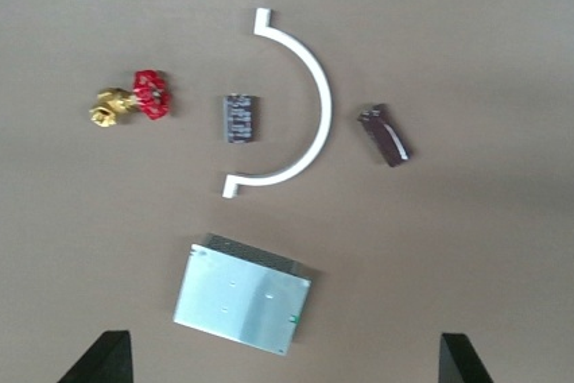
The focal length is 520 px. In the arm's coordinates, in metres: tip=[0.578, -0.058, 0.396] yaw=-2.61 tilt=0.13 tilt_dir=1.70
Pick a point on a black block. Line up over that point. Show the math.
Black block: pixel (241, 118)
Where the gripper would land: (327, 145)
Offset right in the picture ≈ -0.087 m
Offset up in the picture ≈ 0.032 m
Picture right, in the arm's axes = (cos(yaw), sin(yaw)) = (cos(-2.61), sin(-2.61)) = (-0.862, -0.507)
Picture up, in the arm's axes = (-sin(yaw), cos(yaw)) = (0.507, -0.862)
Move = offset right × picture right + offset up × picture up = -0.087 × (-0.862, -0.507) + 0.032 × (0.507, -0.862) = (0.091, 0.017) m
Goal = tip + move = (0.578, -0.058) + (0.091, 0.017) = (0.669, -0.041) m
Length of the move = √(0.091² + 0.017²) = 0.093 m
Lined up to begin with (within 0.02 m)? 0.093 ≥ 0.02, so no
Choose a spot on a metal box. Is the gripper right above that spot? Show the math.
Metal box: pixel (245, 297)
Where the gripper would land: (327, 145)
Offset right in the picture ≈ -0.090 m
Offset up in the picture ≈ -0.161 m
Picture right, in the arm's axes = (cos(yaw), sin(yaw)) = (cos(-2.61), sin(-2.61)) = (-0.862, -0.507)
Picture up, in the arm's axes = (-sin(yaw), cos(yaw)) = (0.507, -0.862)
Move = offset right × picture right + offset up × picture up = -0.090 × (-0.862, -0.507) + (-0.161) × (0.507, -0.862) = (-0.004, 0.184) m
Goal = tip + move = (0.578, -0.058) + (-0.004, 0.184) = (0.574, 0.126) m
Length of the move = √((-0.004)² + 0.184²) = 0.184 m
Lined up (within 0.02 m)? 0.184 ≥ 0.02, so no
